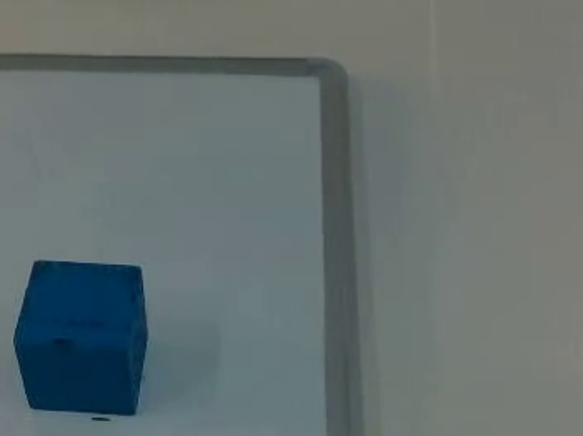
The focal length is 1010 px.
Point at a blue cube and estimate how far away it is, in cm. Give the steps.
Pixel: (82, 325)
Edge pixels: (76, 412), (84, 263)
Apparent size = sqrt((84 - 76)^2 + (412 - 263)^2) = 149 px
Physical size ≈ 6.8 cm
Depth = focal length * physical size / apparent size = 1010 * 6.8 / 149 = 46.1 cm
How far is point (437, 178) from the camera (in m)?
0.566
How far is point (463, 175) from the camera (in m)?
0.566
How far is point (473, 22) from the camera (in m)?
0.660
